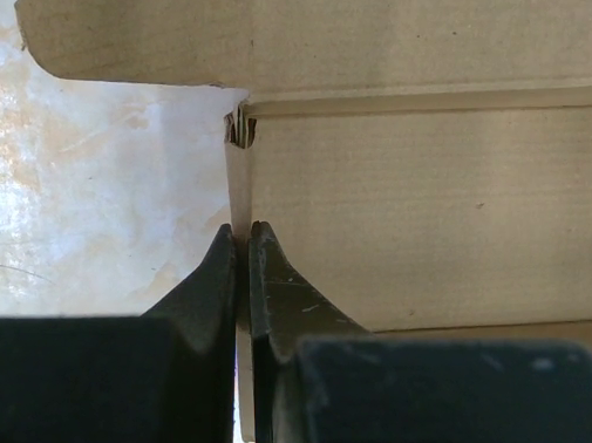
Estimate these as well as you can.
<question>In this wrist-cam shot, is the box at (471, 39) on the left or the right side of the fingers?
(A) right
(B) left</question>
<answer>(A)</answer>
<question>the depth at the box?
(A) 30 cm
(B) 55 cm
(C) 16 cm</question>
<answer>(C)</answer>
